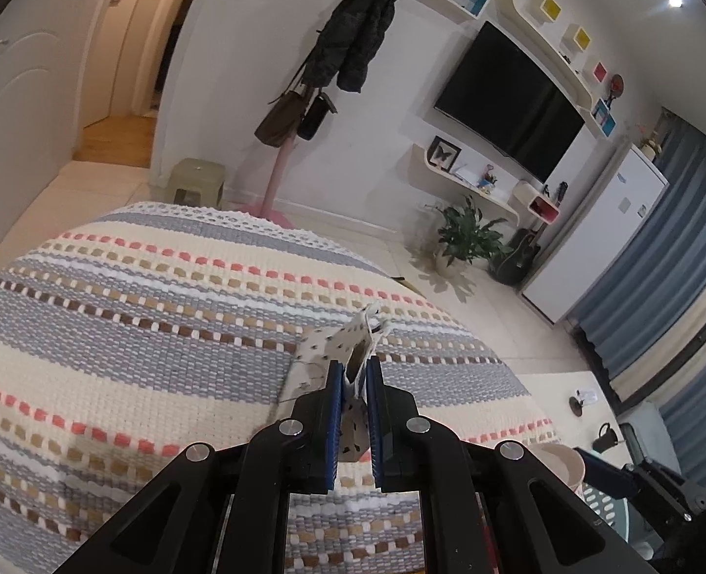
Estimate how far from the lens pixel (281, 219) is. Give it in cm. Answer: 163.3 centimeters
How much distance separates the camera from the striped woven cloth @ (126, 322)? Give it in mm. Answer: 135 millimeters
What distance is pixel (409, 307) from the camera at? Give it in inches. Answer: 10.1 inches
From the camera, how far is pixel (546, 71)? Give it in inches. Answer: 49.3 inches
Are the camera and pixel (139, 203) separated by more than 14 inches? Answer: no
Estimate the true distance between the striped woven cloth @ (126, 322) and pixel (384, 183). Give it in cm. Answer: 176.3 centimeters
